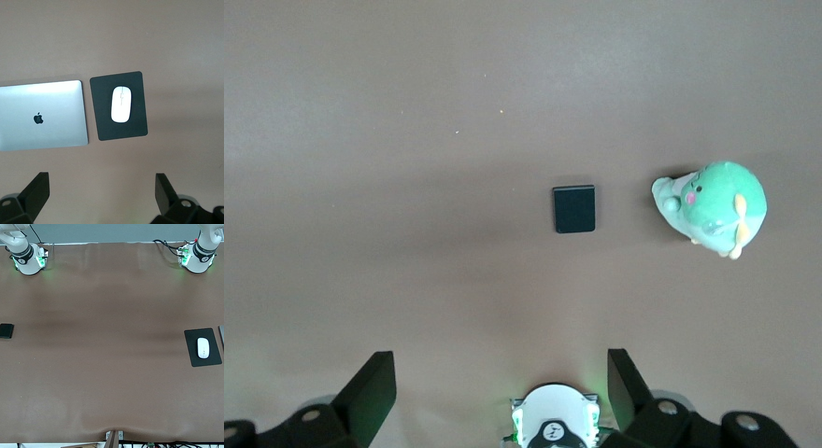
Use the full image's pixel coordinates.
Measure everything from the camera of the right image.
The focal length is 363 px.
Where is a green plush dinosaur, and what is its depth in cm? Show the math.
Position in the image: (714, 206)
Edge pixels: (681, 177), (757, 232)
Span in the image = sqrt((757 - 681)**2 + (232 - 177)**2) = 94 px
Real span ~ 13.1 cm
Distance from the camera = focal length * real span / span in the image = 363 * 13.1 / 94 = 50.6 cm
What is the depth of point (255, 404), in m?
0.831
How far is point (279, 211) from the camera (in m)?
0.676
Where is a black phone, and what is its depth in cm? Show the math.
Position in the image: (575, 208)
Edge pixels: (573, 186), (575, 233)
Span in the image = sqrt((575 - 573)**2 + (233 - 186)**2) = 47 px
Real span ~ 8.5 cm
Distance from the camera = focal length * real span / span in the image = 363 * 8.5 / 47 = 65.6 cm
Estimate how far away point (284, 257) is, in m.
0.706
